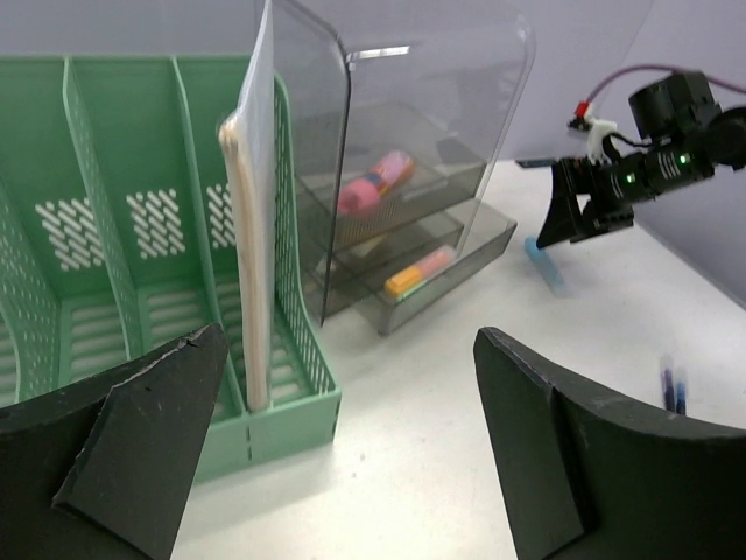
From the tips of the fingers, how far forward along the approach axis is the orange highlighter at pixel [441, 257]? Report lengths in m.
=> Roughly 0.304 metres.
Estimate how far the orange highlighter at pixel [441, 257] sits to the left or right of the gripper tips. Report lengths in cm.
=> Right by 9.8 centimetres.
